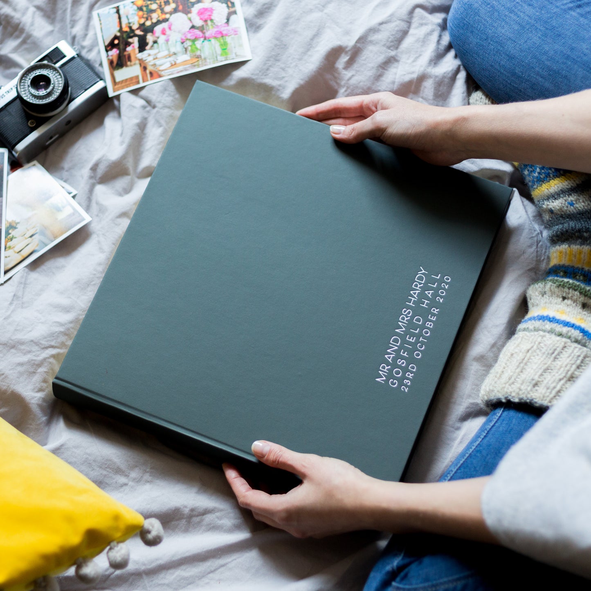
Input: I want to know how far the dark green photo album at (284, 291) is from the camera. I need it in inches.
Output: 29.4 in
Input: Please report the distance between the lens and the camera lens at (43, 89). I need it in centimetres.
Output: 81.3 cm
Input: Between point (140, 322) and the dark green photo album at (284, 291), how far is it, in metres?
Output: 0.137 m
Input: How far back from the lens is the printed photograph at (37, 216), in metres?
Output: 0.802 m
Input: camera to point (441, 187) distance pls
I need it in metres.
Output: 0.779 m
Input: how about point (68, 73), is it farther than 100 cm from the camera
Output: No
